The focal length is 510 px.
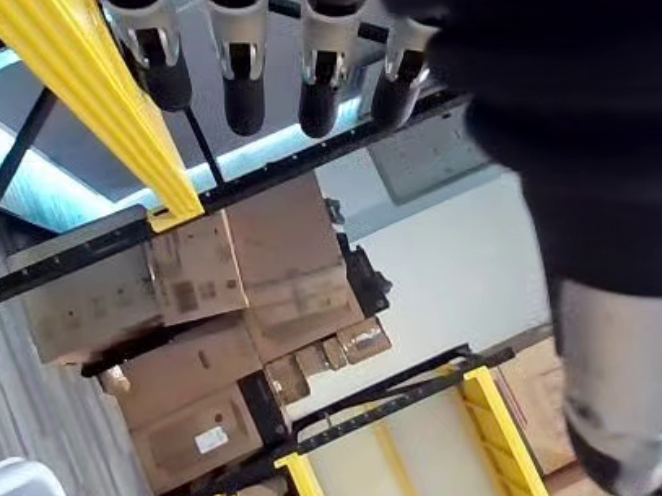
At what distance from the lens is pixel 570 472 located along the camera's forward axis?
63.12 inches

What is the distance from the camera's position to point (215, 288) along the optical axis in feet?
3.914

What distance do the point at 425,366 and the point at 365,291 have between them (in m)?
0.384

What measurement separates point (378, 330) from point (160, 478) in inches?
32.33

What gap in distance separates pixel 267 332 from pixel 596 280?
144.5 cm

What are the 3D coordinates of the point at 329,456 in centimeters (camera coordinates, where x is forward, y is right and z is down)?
(177.1, -1.0, 74.8)

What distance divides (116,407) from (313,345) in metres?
0.637

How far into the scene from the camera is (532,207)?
124 millimetres

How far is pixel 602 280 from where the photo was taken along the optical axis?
0.134 m

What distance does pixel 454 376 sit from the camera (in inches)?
60.31

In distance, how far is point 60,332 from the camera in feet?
3.551

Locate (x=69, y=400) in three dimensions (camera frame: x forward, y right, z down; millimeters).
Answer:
(1119, -626, 364)

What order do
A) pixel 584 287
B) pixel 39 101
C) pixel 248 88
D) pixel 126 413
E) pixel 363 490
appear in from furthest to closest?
1. pixel 363 490
2. pixel 126 413
3. pixel 39 101
4. pixel 248 88
5. pixel 584 287

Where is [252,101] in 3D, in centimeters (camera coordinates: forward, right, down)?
(19.5, -3.1, -5.7)

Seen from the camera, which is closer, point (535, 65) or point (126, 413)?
point (535, 65)

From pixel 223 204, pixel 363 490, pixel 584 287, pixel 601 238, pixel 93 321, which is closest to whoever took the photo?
pixel 601 238

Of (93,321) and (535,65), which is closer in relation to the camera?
(535,65)

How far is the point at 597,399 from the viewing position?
7.51 inches

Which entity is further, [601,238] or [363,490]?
[363,490]

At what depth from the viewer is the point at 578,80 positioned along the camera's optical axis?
8.5 centimetres

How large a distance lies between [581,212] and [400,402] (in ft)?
4.860

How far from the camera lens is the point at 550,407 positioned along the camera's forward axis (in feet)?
5.421

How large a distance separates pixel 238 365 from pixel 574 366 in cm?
137.4
